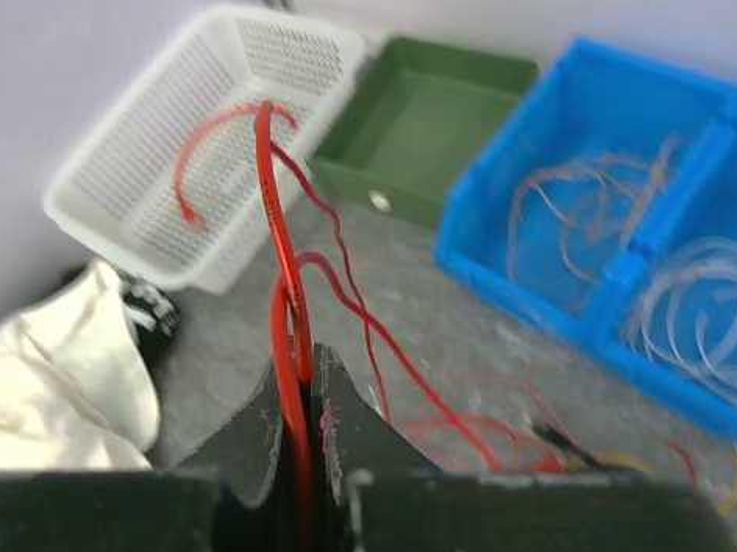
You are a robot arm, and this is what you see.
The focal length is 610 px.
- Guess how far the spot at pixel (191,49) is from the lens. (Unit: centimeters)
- Looks like 75.5 centimeters.
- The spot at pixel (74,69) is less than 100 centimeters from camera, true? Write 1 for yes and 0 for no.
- 1
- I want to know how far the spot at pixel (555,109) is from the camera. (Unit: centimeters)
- About 59.2 centimeters from the camera.
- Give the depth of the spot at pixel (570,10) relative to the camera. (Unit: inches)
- That's 23.9 inches.
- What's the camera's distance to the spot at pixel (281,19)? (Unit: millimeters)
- The camera is 710 millimeters from the spot at pixel (281,19).
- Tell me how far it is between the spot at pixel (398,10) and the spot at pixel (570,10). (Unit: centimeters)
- That's roughly 21.8 centimeters.
